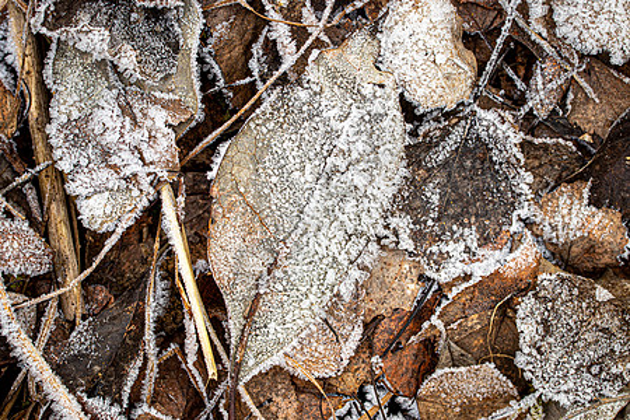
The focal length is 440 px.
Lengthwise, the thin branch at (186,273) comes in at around 0.04 m.
